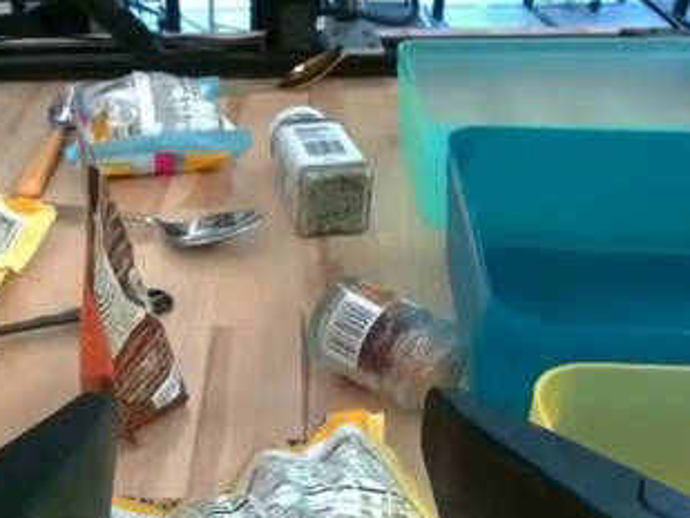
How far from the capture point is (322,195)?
423 mm

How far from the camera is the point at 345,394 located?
1.030 ft

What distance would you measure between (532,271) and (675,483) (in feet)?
0.559

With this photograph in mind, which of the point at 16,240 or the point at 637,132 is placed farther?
the point at 637,132

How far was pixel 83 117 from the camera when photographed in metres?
0.497

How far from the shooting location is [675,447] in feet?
0.815

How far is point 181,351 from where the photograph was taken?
331 millimetres

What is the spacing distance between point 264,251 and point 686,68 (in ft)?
1.260

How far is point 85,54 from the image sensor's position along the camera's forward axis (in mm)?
704

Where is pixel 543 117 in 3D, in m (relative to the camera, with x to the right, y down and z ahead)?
(0.158, -0.115, 0.640)

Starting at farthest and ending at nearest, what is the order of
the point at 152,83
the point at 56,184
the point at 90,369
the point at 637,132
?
the point at 152,83, the point at 56,184, the point at 637,132, the point at 90,369

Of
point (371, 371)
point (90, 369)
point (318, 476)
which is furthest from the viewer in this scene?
point (371, 371)

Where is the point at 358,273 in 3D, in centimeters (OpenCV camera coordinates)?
(0.6, 0.8, 40.2)

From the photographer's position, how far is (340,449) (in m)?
0.228

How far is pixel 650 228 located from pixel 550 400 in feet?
0.768

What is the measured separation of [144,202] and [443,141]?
0.191m

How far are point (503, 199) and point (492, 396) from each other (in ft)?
0.553

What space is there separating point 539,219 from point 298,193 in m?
0.134

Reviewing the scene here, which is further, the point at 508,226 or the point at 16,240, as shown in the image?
the point at 508,226

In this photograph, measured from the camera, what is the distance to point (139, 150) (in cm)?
48.1

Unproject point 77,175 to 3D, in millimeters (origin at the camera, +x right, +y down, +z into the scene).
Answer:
(-191, -61, 501)

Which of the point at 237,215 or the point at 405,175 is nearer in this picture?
the point at 237,215

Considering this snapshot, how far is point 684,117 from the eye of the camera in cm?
62.3
